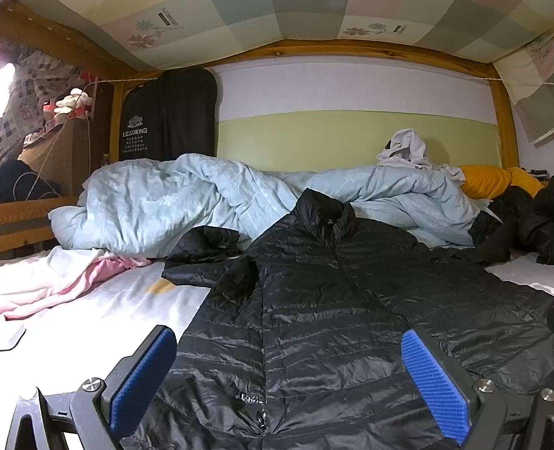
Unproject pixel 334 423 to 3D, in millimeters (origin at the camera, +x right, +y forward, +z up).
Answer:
(38, 141, -134)

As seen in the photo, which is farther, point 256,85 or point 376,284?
point 256,85

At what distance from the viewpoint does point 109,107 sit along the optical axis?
111.2 centimetres

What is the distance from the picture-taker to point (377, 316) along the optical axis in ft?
0.984

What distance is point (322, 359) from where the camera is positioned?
224mm

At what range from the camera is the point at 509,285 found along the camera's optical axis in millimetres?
323

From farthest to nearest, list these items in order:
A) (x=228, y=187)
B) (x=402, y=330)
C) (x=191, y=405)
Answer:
1. (x=228, y=187)
2. (x=402, y=330)
3. (x=191, y=405)

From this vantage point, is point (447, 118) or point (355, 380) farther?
point (447, 118)

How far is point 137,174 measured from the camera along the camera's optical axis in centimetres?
79.1

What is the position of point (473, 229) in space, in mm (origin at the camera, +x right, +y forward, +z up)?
(602, 656, 1)

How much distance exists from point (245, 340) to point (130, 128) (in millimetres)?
1226

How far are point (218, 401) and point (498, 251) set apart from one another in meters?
0.691

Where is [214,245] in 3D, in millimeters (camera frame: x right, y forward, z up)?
(-164, 679, -51)

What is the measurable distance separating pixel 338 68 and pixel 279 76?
27.2cm

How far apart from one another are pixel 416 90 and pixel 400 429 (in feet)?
4.350

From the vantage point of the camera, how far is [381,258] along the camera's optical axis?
0.556 meters

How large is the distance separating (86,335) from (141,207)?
0.498m

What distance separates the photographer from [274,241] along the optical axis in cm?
60.6

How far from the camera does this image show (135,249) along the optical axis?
0.659 meters

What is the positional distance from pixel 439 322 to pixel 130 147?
4.379 ft

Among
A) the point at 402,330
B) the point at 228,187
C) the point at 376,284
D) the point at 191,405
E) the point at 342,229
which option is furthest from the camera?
the point at 228,187

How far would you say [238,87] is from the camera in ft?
3.651
